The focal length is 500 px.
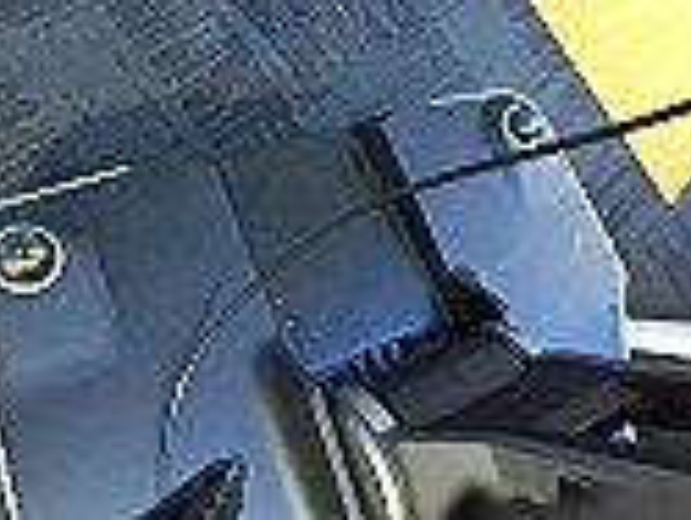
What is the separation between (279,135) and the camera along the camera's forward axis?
79.0cm

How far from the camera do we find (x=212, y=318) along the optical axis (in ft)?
1.37

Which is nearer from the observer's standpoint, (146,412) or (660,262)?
(146,412)

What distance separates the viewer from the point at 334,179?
21.00 inches

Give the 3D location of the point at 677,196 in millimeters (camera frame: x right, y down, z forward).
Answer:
(763, -146, 1214)

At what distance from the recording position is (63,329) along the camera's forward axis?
1.234 feet

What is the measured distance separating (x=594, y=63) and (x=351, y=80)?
554 millimetres

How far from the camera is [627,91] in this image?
3.627 ft

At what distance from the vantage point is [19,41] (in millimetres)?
645

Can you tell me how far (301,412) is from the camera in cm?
41.5

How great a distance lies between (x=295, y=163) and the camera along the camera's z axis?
0.53 m

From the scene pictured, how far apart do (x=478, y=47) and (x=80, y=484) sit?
996 mm

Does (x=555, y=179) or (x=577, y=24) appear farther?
(x=577, y=24)

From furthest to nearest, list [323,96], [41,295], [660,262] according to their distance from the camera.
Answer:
[660,262]
[323,96]
[41,295]

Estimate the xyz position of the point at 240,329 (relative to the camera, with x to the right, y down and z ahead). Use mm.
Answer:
(-91, 60, 424)

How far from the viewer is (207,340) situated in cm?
40.9

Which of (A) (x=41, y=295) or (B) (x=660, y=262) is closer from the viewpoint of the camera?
(A) (x=41, y=295)

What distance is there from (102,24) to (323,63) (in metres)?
0.35

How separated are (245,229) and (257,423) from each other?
187 millimetres

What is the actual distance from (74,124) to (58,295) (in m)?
0.38

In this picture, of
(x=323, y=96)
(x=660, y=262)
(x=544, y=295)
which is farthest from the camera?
(x=660, y=262)

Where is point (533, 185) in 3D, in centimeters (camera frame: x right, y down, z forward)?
(21.3, -8.5, 58.8)

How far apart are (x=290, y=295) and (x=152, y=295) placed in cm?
12.8
